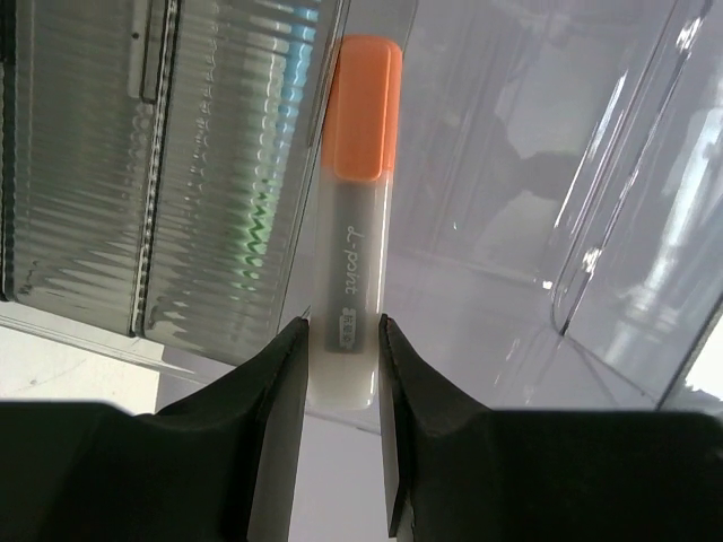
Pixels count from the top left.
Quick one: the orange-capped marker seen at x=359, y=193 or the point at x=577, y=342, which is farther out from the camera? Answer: the point at x=577, y=342
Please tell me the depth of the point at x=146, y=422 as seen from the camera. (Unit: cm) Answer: approximately 4.2 centimetres
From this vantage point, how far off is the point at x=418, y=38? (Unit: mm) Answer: approximately 277 millimetres
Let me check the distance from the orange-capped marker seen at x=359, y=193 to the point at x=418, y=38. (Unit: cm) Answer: approximately 19.4 centimetres
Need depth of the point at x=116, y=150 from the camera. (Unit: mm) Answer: approximately 139 millimetres
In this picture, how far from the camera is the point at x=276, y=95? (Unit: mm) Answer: approximately 132 millimetres
